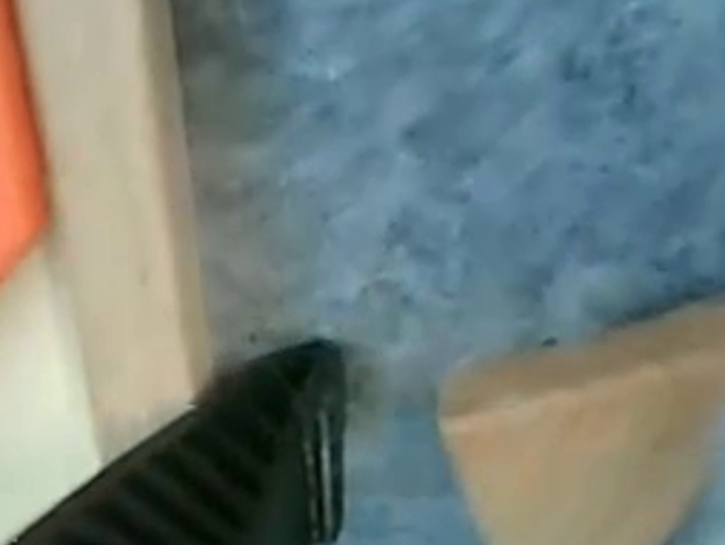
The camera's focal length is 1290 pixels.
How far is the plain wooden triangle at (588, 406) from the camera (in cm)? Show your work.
Physical span ≈ 2.0 cm
Endpoints: (520, 354), (698, 492)
Apparent span = √((698 − 520)² + (492 − 354)²) = 225 px
Distance = focal length × physical span / apparent span = 1290 × 2.0 / 225 = 11.5 cm
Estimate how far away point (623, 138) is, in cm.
10.6
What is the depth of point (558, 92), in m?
0.10
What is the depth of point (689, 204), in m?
0.11
